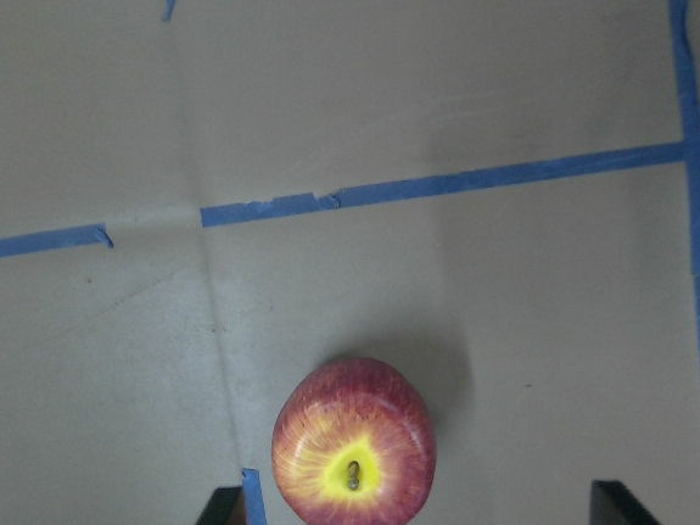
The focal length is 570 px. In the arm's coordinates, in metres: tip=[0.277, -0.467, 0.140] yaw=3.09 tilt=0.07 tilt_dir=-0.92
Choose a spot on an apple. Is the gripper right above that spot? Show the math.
Apple: pixel (352, 435)
Going straight down, the gripper lands at: (409, 413)
Error right in the picture ≈ -0.025 m
Error up in the picture ≈ -0.007 m
Picture right, in the arm's axes = (cos(yaw), sin(yaw)) = (cos(3.09), sin(3.09)) = (-0.999, 0.052)
Picture up, in the arm's axes = (-sin(yaw), cos(yaw)) = (-0.052, -0.999)
Move = error right · picture right + error up · picture up = -0.025 · (-0.999, 0.052) + (-0.007) · (-0.052, -0.999) = (0.025, 0.006) m
New position = tip + move = (0.277, -0.467) + (0.025, 0.006) = (0.302, -0.461) m
Length of the move = √(0.025² + 0.006²) = 0.026 m
Lined up (within 0.02 m)? 0.026 ≥ 0.02, so no
